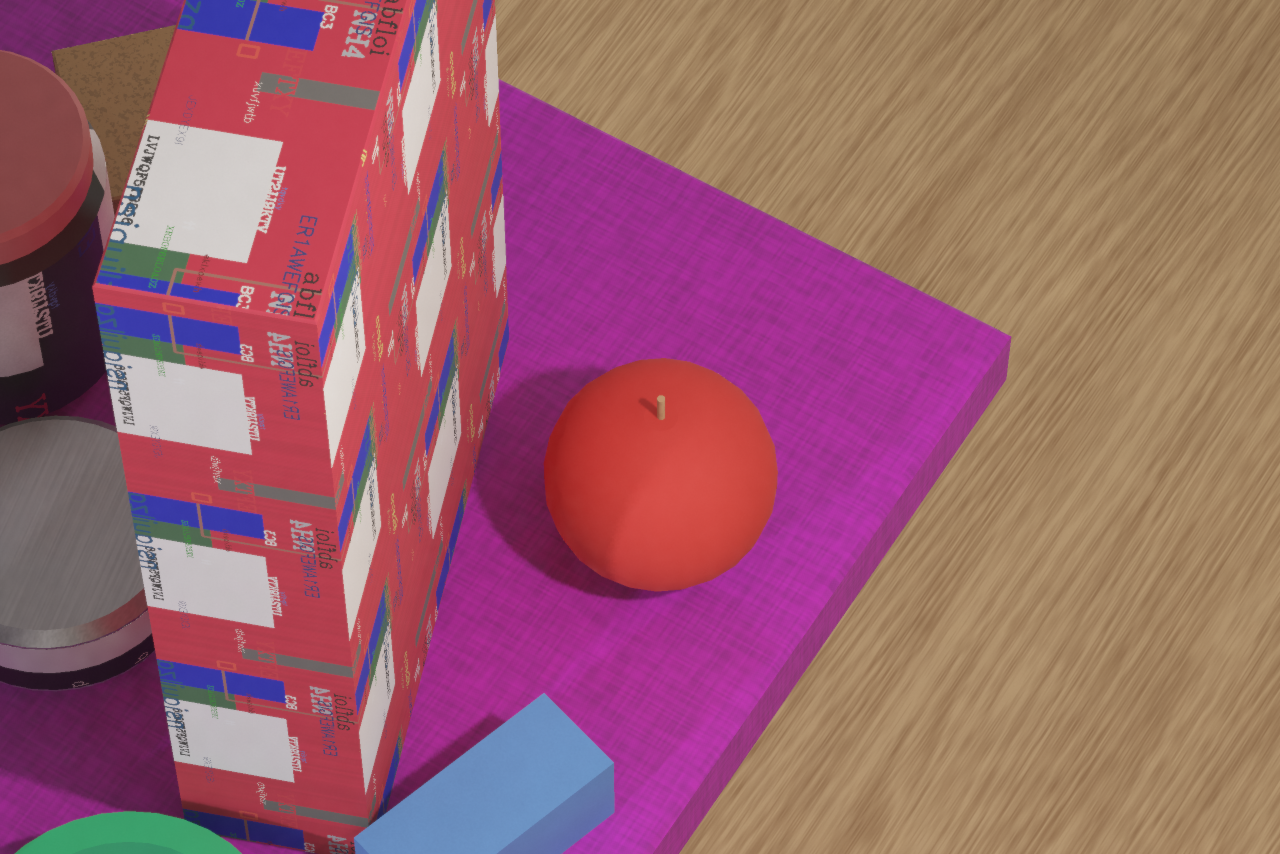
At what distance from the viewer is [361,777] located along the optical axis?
140.6cm

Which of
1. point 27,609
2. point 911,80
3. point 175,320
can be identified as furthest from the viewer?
point 911,80

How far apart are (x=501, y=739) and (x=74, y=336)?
198 millimetres

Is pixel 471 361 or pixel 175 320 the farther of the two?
pixel 471 361

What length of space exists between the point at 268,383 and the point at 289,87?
0.078 m

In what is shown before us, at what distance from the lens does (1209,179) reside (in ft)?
8.785

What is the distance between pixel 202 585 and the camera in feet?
4.358

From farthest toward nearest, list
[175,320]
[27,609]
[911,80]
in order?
[911,80]
[27,609]
[175,320]

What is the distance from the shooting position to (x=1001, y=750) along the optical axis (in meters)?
2.480

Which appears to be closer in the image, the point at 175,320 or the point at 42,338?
the point at 175,320

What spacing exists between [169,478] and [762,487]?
25.1 centimetres

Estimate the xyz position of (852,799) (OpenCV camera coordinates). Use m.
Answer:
(0.110, 0.193, 2.465)

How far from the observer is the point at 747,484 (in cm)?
146.4

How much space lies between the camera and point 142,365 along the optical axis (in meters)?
1.236

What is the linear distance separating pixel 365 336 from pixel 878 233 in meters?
1.397

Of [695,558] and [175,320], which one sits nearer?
[175,320]

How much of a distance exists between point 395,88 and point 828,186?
1.427 m

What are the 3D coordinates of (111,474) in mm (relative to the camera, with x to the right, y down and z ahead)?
(-166, 15, 1488)

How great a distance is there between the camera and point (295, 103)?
123.9 centimetres

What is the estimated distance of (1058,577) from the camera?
253.7 cm

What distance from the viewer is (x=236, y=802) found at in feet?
4.713

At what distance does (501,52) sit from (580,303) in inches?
46.27

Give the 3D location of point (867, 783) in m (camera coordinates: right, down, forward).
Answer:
(0.118, 0.186, 2.470)
